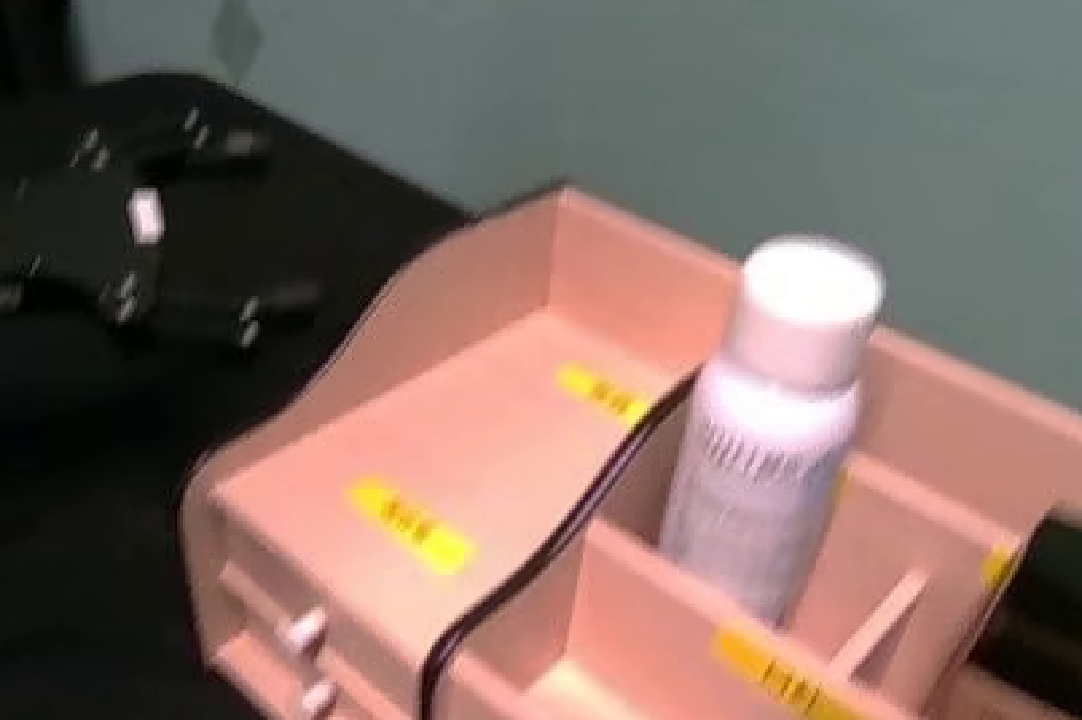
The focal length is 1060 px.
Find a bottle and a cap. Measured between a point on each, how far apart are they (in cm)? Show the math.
Bottle: at (771, 420), depth ≈ 27.0 cm
Cap: at (806, 304), depth ≈ 25.6 cm
Gap across the image ≈ 2.8 cm
Depth gap = 27.0 - 25.6 = 1.4 cm
Total distance = sqrt(gap across the image^2 + depth gap^2) = sqrt(2.8^2 + 1.4^2) = 3.1 cm
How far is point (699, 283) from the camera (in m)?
0.386
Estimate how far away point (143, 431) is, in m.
0.504
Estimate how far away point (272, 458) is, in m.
0.364
